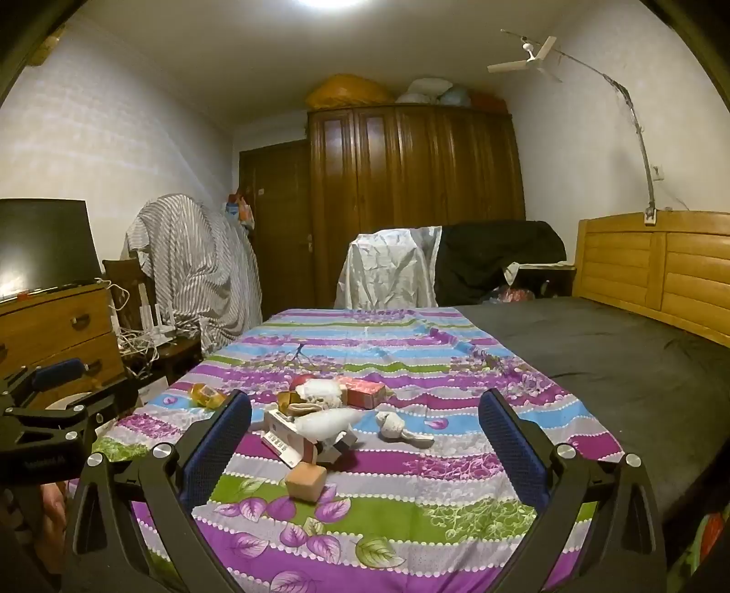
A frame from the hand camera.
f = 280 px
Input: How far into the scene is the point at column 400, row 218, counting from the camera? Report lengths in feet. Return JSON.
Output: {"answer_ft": 7.3}
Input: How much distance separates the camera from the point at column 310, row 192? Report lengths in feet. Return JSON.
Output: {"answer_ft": 7.3}
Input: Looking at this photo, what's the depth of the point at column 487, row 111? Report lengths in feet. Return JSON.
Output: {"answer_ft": 6.6}
